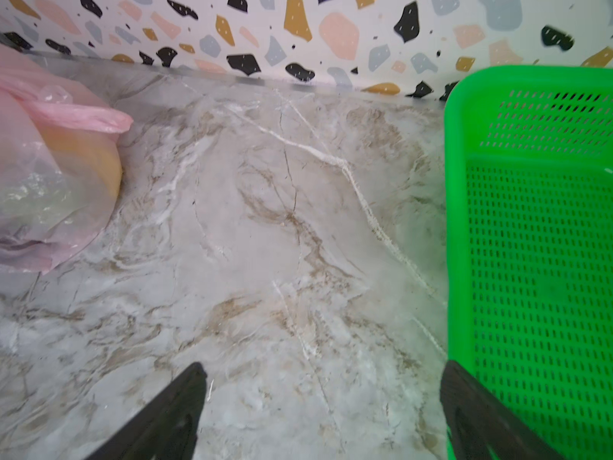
Someone facing the camera is told to glance toward the plastic bag seen at 40,128. With 12 o'clock straight ahead, should they glance nearer 9 o'clock or 3 o'clock?
=> 3 o'clock.
If this picture were projected onto a translucent screen, which side would the plastic bag seen at 40,128 be on for someone watching from behind it: left or right?
=> Right.
